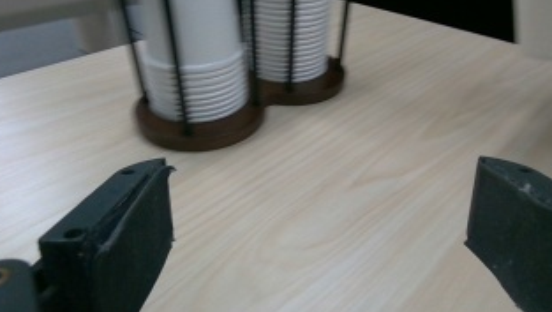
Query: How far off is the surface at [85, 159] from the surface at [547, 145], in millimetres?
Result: 343
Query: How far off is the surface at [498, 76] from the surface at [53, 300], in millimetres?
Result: 435
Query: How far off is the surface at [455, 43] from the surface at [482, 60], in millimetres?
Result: 58
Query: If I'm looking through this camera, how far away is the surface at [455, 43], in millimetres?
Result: 466
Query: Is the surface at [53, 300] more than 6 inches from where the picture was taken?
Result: No.
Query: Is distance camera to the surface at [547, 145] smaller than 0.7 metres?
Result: Yes.
